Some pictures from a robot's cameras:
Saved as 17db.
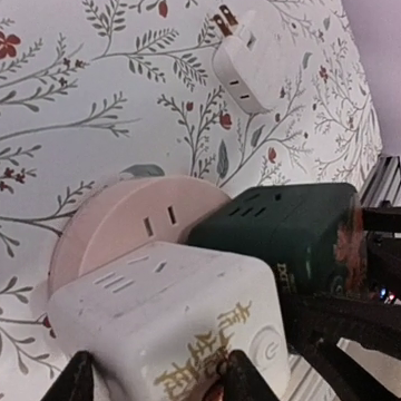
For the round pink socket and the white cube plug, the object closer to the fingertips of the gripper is the white cube plug.
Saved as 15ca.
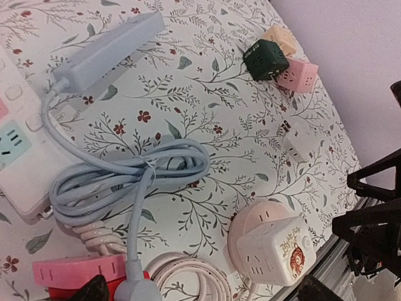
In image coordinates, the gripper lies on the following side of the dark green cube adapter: left.
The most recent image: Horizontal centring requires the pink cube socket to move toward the left.
